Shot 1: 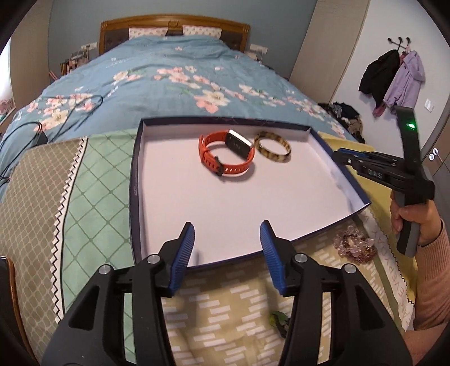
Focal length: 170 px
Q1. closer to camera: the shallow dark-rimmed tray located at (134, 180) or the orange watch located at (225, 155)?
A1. shallow dark-rimmed tray

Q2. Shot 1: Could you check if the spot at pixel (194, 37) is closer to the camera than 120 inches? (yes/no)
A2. Yes.

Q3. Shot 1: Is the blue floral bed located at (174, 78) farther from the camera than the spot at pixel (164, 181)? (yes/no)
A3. Yes.

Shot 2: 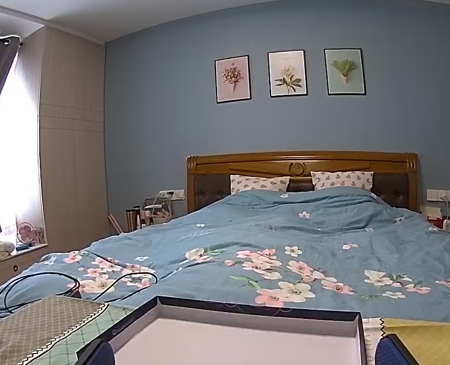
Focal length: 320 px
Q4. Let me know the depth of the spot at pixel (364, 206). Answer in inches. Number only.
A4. 71.6

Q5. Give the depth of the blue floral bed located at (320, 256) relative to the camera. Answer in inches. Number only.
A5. 40.0

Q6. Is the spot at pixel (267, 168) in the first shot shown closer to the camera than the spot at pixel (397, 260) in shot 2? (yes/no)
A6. Yes.

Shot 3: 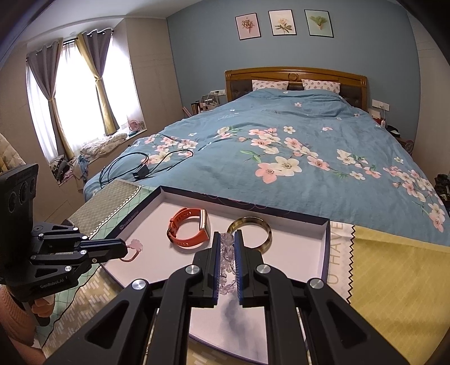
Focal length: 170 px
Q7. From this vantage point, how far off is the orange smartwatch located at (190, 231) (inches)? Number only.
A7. 10.2

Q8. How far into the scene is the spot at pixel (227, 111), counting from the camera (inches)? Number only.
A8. 52.2

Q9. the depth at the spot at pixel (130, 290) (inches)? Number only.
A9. 2.4

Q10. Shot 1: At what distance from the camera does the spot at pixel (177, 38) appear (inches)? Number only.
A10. 49.0

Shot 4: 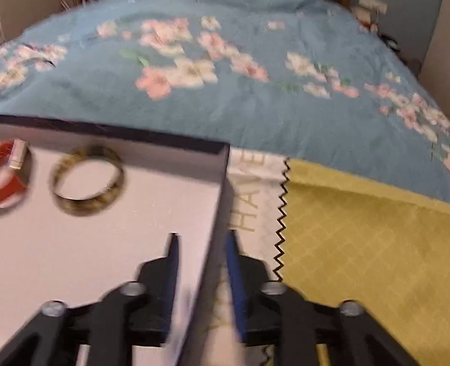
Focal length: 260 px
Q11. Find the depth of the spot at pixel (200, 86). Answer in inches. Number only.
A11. 16.2

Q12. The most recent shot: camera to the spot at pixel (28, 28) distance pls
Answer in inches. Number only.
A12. 62.7

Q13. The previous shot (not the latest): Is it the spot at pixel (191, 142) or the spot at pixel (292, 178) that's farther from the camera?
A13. spot at pixel (191, 142)

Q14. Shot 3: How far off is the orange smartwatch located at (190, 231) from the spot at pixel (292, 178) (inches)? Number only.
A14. 12.5

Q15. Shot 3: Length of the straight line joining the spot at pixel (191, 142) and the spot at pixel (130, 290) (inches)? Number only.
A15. 35.9

